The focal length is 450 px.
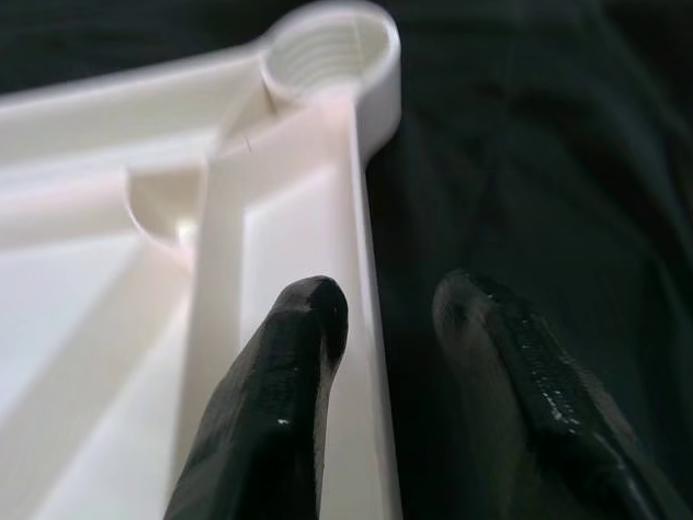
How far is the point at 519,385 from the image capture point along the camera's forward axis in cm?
6.1

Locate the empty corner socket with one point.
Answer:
(331,47)

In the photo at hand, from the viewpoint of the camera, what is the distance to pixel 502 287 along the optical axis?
85 millimetres

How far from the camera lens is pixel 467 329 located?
80mm

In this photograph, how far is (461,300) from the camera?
0.280ft

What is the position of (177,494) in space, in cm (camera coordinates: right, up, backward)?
(-2.2, -3.0, -5.8)

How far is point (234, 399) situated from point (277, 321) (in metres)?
0.017

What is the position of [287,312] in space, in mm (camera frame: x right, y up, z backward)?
(-10, -9, -78)

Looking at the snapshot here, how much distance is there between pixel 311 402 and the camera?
0.062 metres

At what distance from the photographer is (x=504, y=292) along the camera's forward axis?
0.267 ft

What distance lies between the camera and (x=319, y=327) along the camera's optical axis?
7.6 centimetres

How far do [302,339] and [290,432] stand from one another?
0.016 metres

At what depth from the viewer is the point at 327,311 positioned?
0.082m
